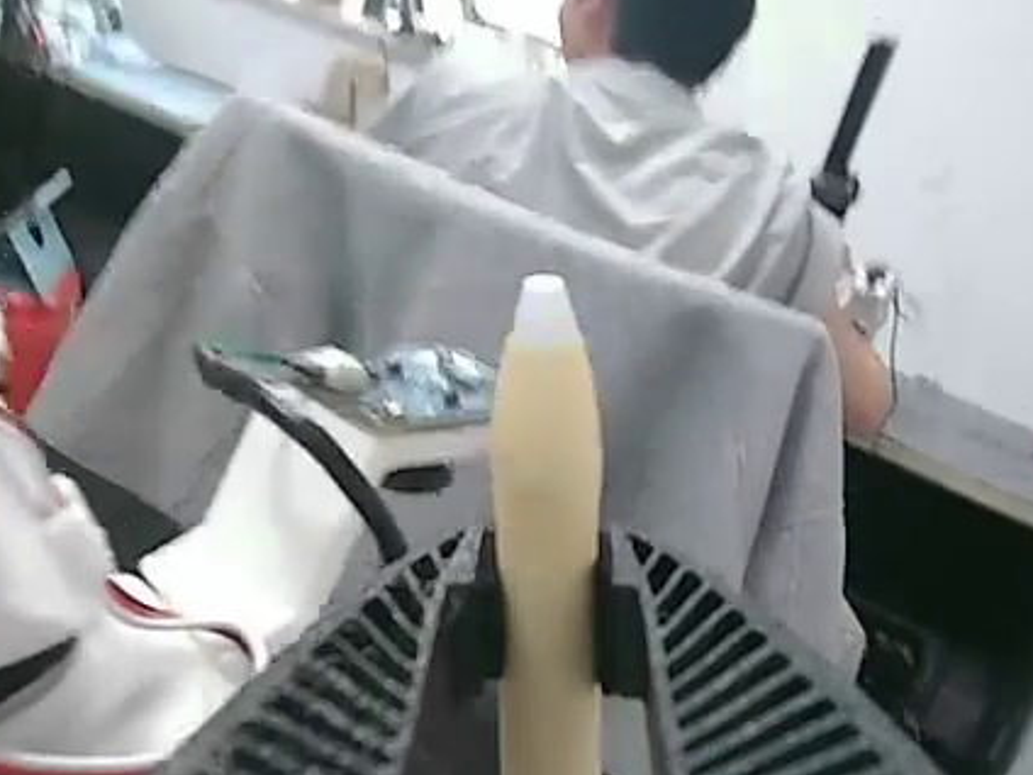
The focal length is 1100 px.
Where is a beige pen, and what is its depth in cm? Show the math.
Pixel: (546, 447)
Endpoints: (505, 615), (593, 615)
Size in the image = 593 - 505 = 88 px
Real size ≈ 1.0 cm
Depth = focal length × real size / size in the image = 1100 × 1.0 / 88 = 12.5 cm
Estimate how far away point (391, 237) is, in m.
0.73
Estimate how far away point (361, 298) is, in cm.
73.9
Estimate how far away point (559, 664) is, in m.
0.13
